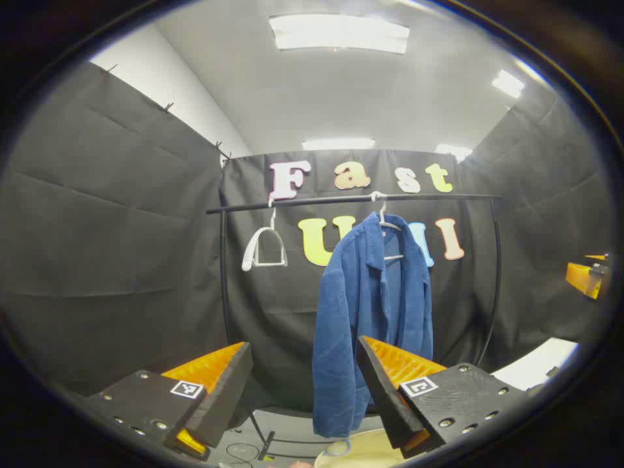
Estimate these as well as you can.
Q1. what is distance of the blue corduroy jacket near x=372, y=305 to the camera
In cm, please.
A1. Approximately 45.3 cm.

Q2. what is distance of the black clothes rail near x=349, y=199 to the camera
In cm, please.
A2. Approximately 58.3 cm.

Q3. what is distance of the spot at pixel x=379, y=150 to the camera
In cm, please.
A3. Approximately 148.1 cm.

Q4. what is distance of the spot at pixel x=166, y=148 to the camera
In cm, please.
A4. Approximately 85.0 cm.

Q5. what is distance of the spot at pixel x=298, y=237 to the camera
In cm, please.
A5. Approximately 126.5 cm.

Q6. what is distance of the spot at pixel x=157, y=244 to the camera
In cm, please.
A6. Approximately 77.9 cm.

